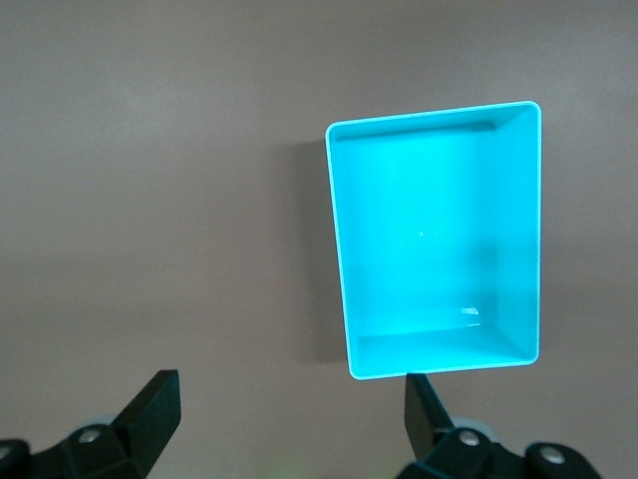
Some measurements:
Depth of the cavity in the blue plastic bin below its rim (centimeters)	10.6
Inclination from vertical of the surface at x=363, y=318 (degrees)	89
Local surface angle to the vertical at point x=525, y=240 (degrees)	3
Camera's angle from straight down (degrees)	11
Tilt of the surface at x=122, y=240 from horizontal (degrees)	0
